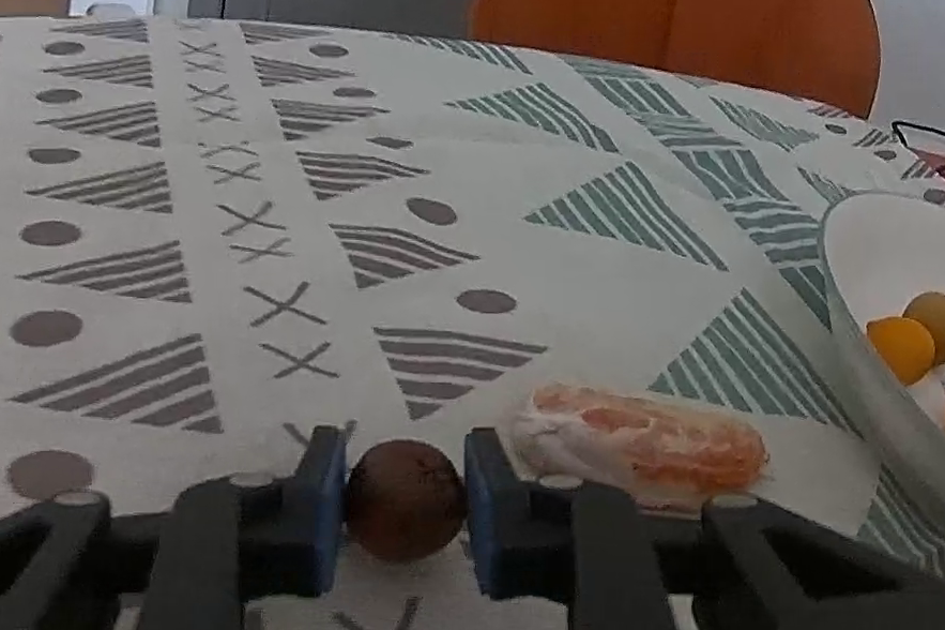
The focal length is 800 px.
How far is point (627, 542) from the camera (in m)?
0.09
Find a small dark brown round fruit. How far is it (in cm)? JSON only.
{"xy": [402, 492], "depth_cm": 12.8}
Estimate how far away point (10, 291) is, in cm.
19.3
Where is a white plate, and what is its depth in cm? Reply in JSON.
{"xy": [889, 251], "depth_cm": 27.6}
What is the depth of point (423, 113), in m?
0.33
